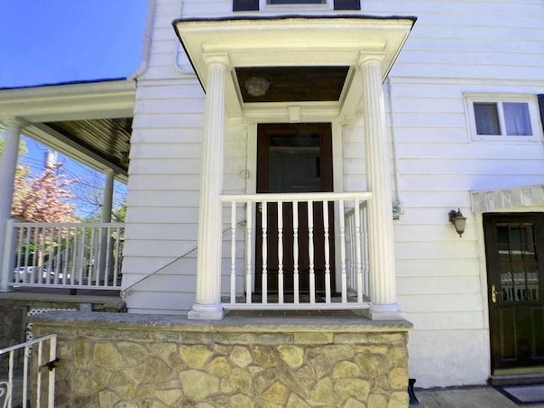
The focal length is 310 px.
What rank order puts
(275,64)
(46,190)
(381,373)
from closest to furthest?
1. (381,373)
2. (275,64)
3. (46,190)

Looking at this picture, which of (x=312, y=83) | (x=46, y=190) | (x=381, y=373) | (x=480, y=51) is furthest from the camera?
(x=46, y=190)

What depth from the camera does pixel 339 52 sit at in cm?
277

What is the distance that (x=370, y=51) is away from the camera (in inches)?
107

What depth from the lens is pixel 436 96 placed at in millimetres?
4022

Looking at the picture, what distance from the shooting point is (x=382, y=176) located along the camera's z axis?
2536mm

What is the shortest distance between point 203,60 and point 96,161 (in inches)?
175

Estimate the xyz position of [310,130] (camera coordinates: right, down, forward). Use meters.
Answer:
(0.50, -0.94, 4.01)

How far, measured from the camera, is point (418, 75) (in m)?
4.05

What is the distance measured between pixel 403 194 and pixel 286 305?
7.16ft

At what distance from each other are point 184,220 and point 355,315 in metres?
2.27

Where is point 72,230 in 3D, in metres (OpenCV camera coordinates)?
(-2.78, 0.37, 4.36)

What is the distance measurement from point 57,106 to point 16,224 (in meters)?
1.66

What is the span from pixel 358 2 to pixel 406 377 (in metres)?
4.37

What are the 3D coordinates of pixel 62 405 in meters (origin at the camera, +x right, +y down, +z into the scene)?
(-1.57, 1.51, 2.35)

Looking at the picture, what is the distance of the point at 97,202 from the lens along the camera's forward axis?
14890 mm

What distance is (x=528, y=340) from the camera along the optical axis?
3591mm

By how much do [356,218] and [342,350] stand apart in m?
1.04

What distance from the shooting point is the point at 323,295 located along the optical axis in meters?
3.60

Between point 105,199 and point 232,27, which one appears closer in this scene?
point 232,27

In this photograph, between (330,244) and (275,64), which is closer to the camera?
(275,64)

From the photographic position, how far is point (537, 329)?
11.8 ft

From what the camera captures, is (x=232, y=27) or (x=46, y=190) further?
(x=46, y=190)
